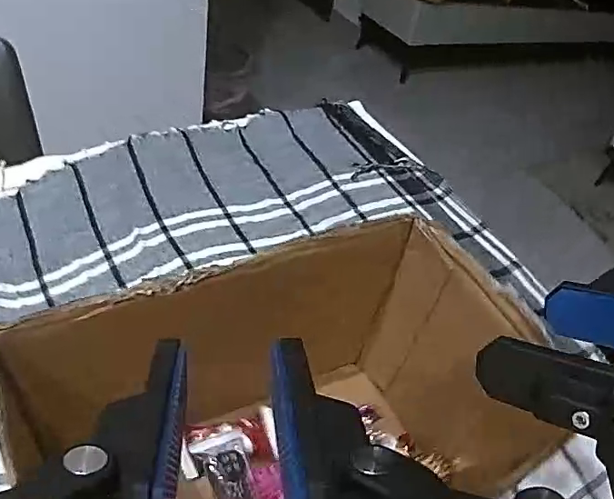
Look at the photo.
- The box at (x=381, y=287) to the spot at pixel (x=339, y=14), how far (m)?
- 2.695m
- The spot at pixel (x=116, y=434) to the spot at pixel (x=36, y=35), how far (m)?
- 1.295m
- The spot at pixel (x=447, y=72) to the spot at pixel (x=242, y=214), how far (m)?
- 2.283m
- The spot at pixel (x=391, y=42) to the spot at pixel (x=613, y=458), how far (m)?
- 2.544m
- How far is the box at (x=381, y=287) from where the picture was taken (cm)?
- 34.0cm
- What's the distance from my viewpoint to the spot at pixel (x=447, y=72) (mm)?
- 2516mm
